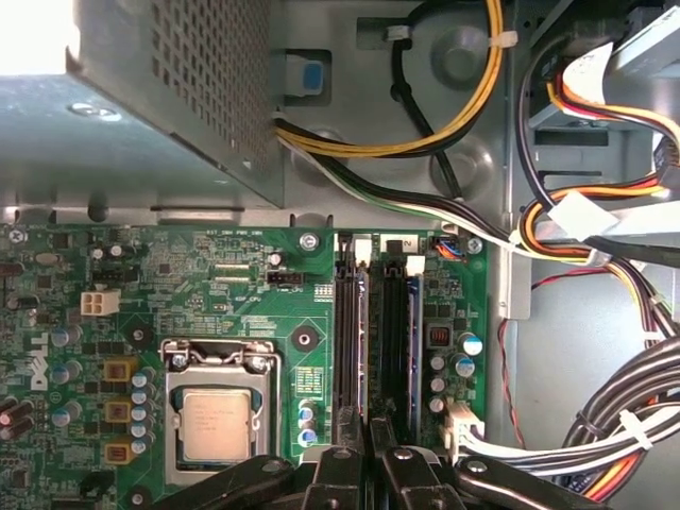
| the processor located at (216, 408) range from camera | 18.3 cm. |
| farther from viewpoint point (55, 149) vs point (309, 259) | Point (309, 259). |
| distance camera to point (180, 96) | 7.5 cm. |
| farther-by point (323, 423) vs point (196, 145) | 10.2 cm. |
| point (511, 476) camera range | 9.2 cm. |
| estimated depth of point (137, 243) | 18.9 cm. |
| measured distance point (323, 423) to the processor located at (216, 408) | 4.7 cm. |
